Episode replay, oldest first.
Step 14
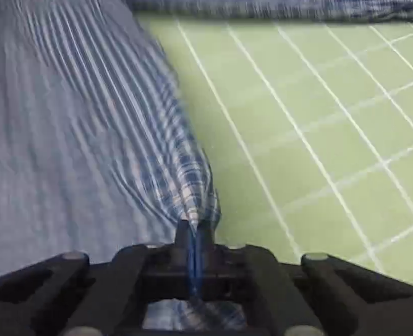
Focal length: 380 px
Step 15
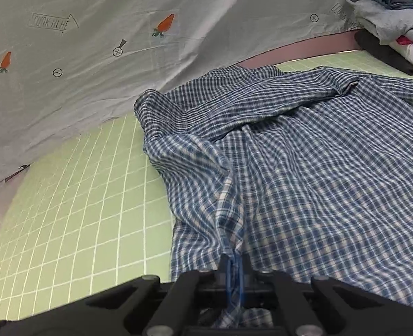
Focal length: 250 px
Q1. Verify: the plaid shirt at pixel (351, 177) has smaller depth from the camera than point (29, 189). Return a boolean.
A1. true

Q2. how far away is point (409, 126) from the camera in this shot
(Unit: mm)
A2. about 299 millimeters

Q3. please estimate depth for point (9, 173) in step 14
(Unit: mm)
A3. about 254 millimeters

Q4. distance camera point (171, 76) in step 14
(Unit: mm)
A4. about 256 millimeters

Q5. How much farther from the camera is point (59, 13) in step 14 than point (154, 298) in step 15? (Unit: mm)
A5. 263 millimeters

